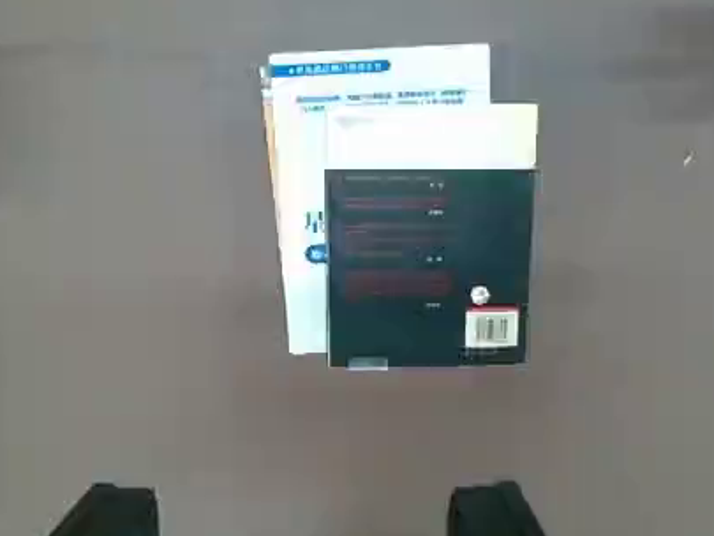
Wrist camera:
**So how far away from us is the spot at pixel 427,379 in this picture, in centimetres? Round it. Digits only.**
62

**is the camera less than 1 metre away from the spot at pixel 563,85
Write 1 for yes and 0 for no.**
1

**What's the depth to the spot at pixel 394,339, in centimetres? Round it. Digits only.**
55

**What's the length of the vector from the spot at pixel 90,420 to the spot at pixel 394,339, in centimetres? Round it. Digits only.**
30

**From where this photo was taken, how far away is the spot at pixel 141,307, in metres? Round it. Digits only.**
0.60

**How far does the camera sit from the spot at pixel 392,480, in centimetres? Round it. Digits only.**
63

